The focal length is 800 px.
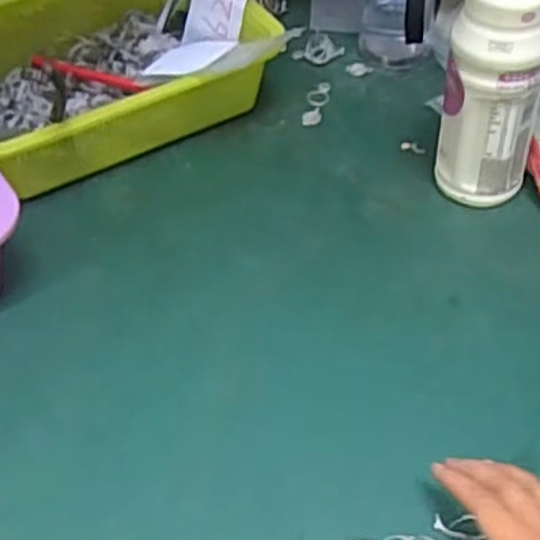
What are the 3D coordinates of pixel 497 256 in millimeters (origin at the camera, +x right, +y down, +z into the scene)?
(162, -10, 563)

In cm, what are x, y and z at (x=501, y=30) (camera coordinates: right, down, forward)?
(14.5, -15.0, 49.7)

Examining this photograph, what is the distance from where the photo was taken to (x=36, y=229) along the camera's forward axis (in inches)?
23.63

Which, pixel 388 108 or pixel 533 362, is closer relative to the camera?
pixel 533 362

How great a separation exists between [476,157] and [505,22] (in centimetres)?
10.4

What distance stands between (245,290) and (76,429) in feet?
0.475

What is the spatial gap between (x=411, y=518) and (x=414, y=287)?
0.171 m

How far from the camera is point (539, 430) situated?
0.469 m

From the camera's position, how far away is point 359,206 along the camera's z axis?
0.602 m

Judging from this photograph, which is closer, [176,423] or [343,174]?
[176,423]

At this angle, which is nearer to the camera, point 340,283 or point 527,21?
point 527,21

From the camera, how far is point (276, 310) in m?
0.541

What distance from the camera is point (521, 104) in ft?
1.747

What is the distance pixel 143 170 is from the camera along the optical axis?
641 millimetres

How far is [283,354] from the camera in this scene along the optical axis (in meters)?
0.516

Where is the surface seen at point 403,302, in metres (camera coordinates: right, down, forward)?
(0.091, 0.022, 0.540)

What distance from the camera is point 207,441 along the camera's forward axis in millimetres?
476

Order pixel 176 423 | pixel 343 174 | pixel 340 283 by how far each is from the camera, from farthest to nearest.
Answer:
pixel 343 174, pixel 340 283, pixel 176 423

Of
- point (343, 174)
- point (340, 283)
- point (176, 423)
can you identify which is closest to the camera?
point (176, 423)

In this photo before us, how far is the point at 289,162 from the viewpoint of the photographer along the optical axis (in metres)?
0.642

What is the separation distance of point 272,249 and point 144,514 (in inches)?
8.39

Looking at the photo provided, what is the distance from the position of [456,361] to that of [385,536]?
0.130m

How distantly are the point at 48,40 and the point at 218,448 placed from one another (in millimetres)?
437
